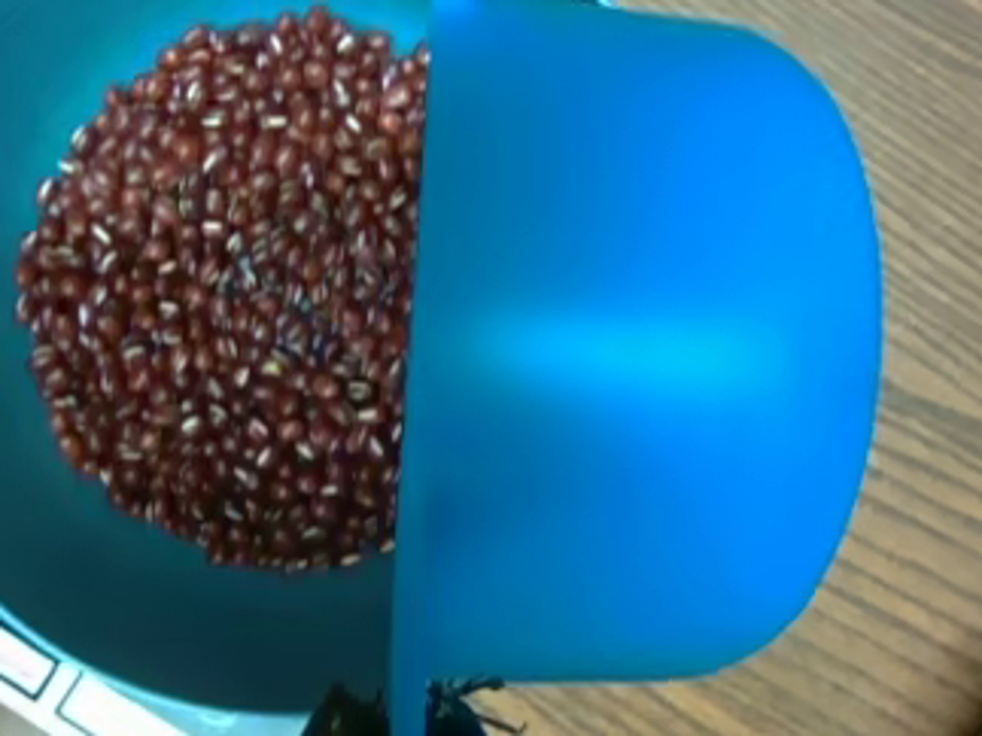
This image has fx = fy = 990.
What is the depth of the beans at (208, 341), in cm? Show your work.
Real size ≈ 12.2 cm
Endpoints: (194, 541), (232, 29)
Apparent size = sqrt((232 - 194)^2 + (541 - 29)^2) = 513 px
Distance from the camera = focal length * real size / apparent size = 990 * 12.2 / 513 = 23.5 cm
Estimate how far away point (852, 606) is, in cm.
30.3
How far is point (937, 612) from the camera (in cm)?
30.4
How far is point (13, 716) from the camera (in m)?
0.299
